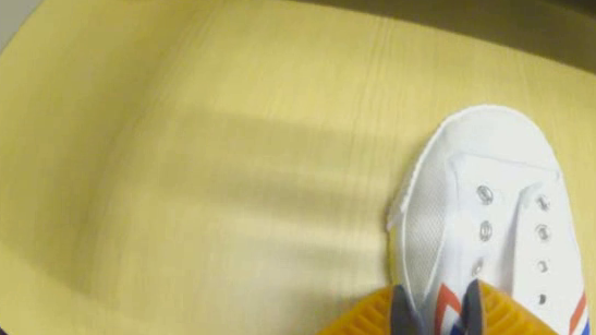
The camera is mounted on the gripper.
[INFO] point (168, 86) or point (306, 227) farther away: point (168, 86)
[INFO] point (315, 212) or point (543, 27) farther away: point (543, 27)
[INFO] point (595, 70) or point (292, 288) farther away: point (595, 70)
[INFO] real distance point (595, 70) to point (315, 212) (mm): 251
[INFO] direct distance point (543, 27)–point (306, 227) (mm): 250
[INFO] point-to-point distance point (168, 86)–point (292, 288) (mm): 146
[INFO] point (170, 186) depth from viewpoint (mm): 181
